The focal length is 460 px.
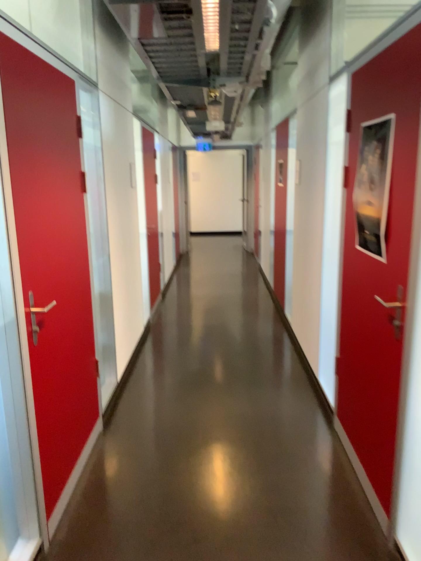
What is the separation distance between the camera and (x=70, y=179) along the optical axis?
243cm

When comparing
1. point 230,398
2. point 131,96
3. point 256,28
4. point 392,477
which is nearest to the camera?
point 392,477

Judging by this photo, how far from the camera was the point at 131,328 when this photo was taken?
13.6ft

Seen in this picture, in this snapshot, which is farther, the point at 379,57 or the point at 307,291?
the point at 307,291

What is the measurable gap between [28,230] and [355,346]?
5.48 ft

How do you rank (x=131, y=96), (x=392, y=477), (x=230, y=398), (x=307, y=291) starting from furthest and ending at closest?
(x=131, y=96) > (x=307, y=291) > (x=230, y=398) > (x=392, y=477)

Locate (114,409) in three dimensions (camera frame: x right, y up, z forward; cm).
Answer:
(-65, -93, 317)

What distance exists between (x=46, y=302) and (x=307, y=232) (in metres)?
2.40

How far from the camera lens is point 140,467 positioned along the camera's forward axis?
2547mm

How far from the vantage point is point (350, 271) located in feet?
7.89

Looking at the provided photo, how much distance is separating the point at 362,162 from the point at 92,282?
5.99 ft

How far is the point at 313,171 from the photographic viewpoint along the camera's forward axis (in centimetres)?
349

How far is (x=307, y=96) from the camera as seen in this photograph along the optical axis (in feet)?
11.9

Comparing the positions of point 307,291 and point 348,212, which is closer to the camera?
point 348,212

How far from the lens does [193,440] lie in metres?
2.80

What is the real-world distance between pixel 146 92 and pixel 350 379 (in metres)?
3.76

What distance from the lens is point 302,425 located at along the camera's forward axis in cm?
296

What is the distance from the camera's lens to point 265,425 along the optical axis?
2965mm

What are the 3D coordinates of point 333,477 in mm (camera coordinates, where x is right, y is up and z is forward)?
(649, -1068, 2439)

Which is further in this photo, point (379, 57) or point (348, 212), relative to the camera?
point (348, 212)

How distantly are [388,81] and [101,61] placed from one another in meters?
2.17

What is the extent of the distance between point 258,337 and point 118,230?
5.62ft

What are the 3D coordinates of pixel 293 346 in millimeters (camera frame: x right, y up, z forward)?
(770, -658, 4246)
